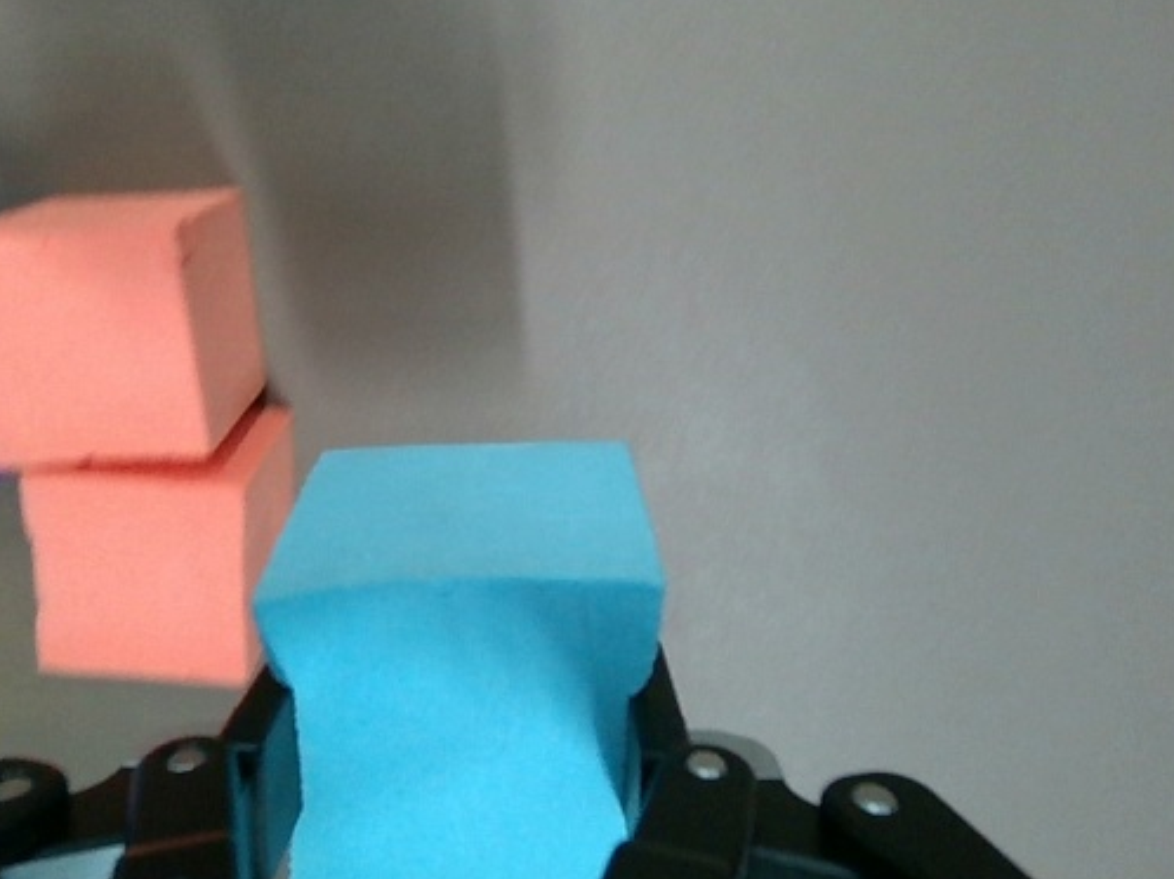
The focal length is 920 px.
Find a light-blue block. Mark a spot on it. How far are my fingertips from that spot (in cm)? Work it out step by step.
Where the fingertips would meet: pixel (471, 713), depth ≈ 16.4 cm
Light-blue block: pixel (460, 595), depth ≈ 12.9 cm
Forward = object depth - fingertip depth = 12.9 - 16.4 = -3.5 cm
Right of the fingertips ≈ 0.1 cm
Down from the fingertips ≈ -3.0 cm
Total distance = √(forward² + right² + down²) = √((-3.5)² + 0.1² + (-3.0)²) = 4.6 cm
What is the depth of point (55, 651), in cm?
25.3
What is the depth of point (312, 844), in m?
0.14
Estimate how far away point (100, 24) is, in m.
0.26
